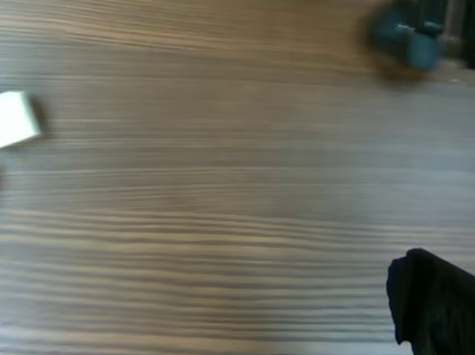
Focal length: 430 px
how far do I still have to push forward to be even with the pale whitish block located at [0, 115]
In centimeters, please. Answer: 16.8
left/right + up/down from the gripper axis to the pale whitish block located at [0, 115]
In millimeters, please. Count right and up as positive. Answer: [-119, -43]
